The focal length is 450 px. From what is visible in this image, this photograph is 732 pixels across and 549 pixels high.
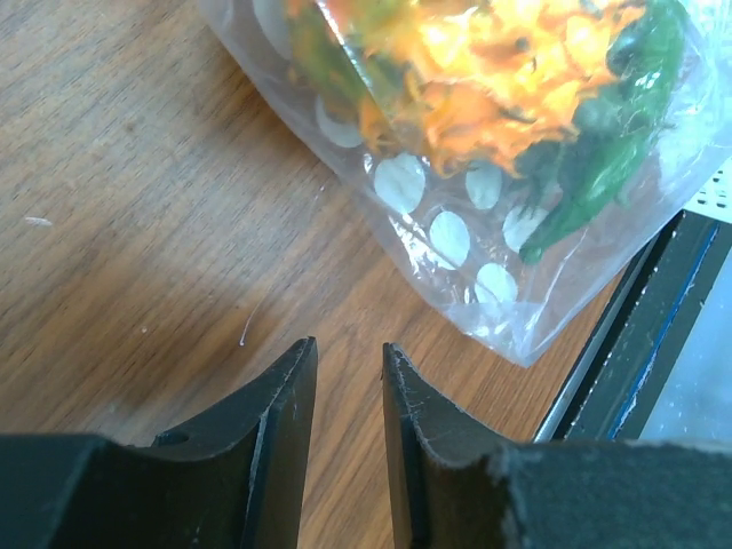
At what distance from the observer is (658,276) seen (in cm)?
38.9

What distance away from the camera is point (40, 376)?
0.14m

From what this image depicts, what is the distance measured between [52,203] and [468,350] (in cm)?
20.6

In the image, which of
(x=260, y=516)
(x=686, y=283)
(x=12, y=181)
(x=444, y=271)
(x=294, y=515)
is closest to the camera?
(x=260, y=516)

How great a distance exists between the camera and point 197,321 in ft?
0.54

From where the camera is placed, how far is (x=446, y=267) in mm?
197

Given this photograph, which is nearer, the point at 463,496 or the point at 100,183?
the point at 463,496

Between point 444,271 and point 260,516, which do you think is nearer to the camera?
point 260,516

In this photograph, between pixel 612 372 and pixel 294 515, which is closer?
pixel 294 515

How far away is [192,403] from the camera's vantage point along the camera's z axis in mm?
167

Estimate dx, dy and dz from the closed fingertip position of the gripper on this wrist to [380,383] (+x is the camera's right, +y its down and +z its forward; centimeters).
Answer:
(1.2, 2.8, 7.3)

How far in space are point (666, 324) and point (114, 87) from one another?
460 millimetres

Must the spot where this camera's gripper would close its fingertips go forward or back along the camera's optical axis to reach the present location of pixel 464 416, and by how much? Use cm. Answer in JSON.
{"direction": "back", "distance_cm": 6.2}

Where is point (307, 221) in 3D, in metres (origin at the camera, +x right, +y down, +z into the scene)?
(-0.027, -0.023, 0.183)

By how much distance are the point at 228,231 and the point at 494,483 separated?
0.493ft

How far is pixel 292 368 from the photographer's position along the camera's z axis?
0.11m

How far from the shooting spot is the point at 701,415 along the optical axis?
51.3 centimetres

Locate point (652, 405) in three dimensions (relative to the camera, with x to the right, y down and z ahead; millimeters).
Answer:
(266, 122, 421)

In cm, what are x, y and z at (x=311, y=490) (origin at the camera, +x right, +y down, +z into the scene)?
(-2.9, 9.8, 20.6)

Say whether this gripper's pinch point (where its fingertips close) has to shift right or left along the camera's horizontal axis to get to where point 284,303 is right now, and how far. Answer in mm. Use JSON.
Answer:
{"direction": "left", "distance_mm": 28}

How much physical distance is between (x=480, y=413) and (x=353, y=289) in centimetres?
12.8

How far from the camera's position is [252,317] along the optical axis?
176 millimetres

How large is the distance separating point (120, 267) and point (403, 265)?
0.12 metres

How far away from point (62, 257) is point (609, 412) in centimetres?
39.5

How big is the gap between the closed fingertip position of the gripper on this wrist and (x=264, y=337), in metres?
0.05

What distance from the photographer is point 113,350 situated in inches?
5.84

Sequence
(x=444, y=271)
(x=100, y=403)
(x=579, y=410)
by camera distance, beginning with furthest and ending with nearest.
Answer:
(x=579, y=410), (x=444, y=271), (x=100, y=403)
